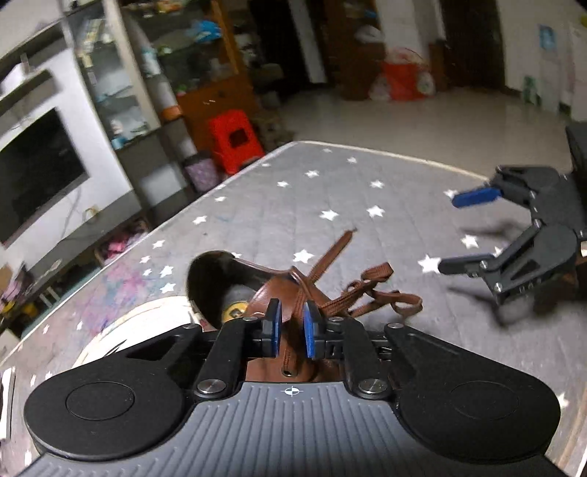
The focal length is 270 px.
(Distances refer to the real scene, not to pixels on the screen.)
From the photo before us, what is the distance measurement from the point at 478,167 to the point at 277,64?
352.7cm

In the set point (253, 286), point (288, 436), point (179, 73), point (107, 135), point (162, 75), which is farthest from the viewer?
point (179, 73)

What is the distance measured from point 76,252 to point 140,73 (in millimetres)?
1281

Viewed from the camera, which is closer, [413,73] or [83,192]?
[83,192]

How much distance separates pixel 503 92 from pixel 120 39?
474.0 centimetres

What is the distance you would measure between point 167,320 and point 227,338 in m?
0.260

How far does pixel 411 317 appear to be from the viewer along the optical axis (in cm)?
23.2

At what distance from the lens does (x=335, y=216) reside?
0.378m

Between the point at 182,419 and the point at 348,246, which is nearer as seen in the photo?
the point at 182,419

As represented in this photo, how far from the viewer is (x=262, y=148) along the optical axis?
93.32 inches

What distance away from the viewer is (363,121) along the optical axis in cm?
269.4

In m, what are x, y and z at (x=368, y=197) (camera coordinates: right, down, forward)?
(0.115, -0.066, 0.397)

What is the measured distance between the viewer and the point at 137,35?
1.380 meters

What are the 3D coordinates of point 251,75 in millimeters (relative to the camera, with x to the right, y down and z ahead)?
(-600, -2485, 3520)

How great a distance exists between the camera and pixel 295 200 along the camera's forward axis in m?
0.437

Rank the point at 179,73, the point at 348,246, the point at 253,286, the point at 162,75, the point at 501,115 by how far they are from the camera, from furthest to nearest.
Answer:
the point at 501,115, the point at 179,73, the point at 162,75, the point at 348,246, the point at 253,286

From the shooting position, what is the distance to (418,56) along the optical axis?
2.885 meters

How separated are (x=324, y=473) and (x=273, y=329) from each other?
72 millimetres

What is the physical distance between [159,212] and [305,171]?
1770 mm

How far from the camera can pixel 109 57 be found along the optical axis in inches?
48.30

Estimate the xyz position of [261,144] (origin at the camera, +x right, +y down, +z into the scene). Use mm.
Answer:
(-275, -873, 2350)

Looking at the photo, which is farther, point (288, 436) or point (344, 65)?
point (344, 65)

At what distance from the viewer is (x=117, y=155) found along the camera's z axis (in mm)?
1506
